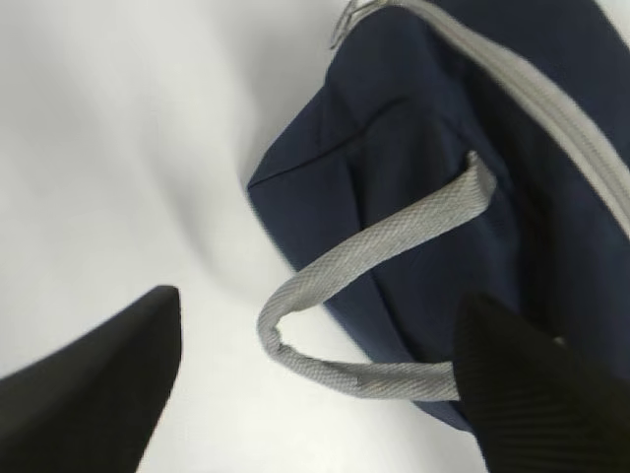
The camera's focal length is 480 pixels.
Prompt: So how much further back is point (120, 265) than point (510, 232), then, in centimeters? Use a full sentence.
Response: The distance from the camera to point (120, 265) exceeds that to point (510, 232) by 13.9 cm.

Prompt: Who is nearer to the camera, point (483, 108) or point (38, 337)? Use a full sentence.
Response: Weighing point (483, 108) against point (38, 337) for camera distance, the nearer is point (483, 108).

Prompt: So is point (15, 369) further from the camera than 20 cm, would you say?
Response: yes

